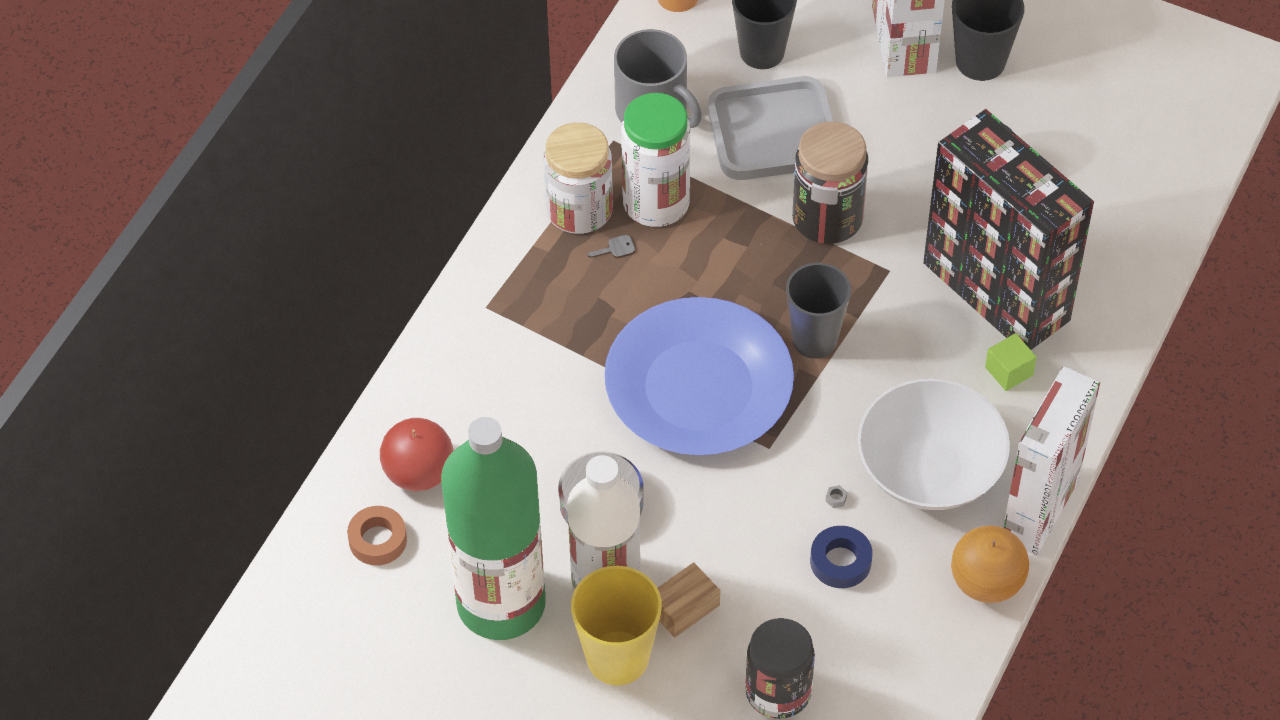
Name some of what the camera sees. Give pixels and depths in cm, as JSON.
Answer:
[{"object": "plate", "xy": [699, 376], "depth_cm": 306.2}, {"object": "jar", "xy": [830, 182], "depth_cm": 306.9}]

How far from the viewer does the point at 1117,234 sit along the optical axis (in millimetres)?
3164

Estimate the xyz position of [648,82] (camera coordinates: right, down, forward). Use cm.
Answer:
(0.9, -30.6, 327.9)

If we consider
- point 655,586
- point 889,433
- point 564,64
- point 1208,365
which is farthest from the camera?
point 564,64

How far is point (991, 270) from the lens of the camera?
3033mm

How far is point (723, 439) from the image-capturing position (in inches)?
118.40

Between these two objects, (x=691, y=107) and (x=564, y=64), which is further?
(x=564, y=64)

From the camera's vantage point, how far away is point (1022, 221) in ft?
9.599

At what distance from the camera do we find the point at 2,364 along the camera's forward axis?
4.194 meters

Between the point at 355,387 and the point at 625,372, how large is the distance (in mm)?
812

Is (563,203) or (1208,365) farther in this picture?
(1208,365)

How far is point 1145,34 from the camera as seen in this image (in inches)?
130.58

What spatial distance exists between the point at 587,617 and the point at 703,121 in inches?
25.90

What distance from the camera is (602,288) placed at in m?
3.129

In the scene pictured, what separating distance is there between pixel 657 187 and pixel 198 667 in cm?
69.2

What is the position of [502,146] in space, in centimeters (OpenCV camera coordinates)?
(-18.3, -28.4, 396.0)

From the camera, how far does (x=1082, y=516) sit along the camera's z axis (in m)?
4.042

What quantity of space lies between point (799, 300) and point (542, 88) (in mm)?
1049
